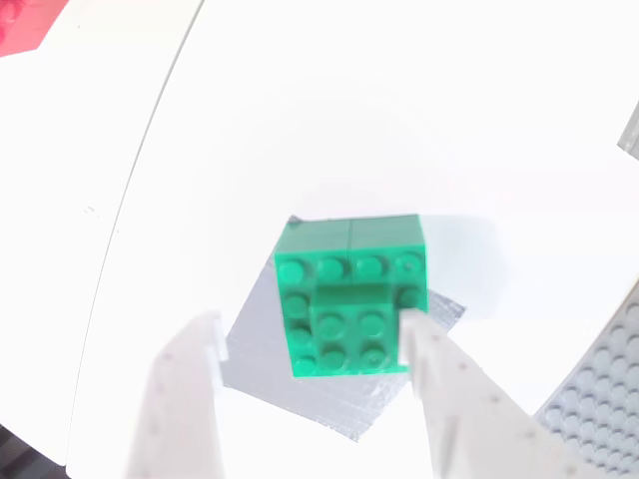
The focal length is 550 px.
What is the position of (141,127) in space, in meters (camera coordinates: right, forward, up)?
(-0.052, 0.126, 0.023)

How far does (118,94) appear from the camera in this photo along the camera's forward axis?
0.123 meters

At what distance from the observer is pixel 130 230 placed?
5.34 inches

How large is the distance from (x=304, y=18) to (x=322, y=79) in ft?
0.050

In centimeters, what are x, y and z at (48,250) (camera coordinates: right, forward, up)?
(-9.1, 13.9, -1.0)

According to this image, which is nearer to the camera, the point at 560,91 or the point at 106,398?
the point at 560,91

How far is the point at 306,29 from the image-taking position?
117 millimetres

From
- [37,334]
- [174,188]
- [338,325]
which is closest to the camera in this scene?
[338,325]

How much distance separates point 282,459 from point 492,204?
0.349 feet

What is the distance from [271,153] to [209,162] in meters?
0.016

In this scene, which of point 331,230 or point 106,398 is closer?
point 331,230

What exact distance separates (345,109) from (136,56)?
0.054 metres

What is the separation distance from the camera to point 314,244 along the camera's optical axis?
116mm

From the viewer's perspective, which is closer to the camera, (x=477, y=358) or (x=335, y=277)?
(x=335, y=277)

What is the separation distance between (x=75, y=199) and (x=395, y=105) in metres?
0.089

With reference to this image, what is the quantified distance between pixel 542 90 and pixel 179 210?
0.094m

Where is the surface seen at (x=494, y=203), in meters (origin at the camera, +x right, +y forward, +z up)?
(0.035, 0.129, 0.004)

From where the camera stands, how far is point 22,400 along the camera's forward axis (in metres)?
0.165

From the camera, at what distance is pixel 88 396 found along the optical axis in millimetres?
159

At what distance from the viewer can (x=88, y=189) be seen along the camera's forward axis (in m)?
0.132

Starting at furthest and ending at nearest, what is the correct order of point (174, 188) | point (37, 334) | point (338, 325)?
point (37, 334)
point (174, 188)
point (338, 325)

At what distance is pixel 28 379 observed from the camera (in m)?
0.160

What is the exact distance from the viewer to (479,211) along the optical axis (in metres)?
0.130
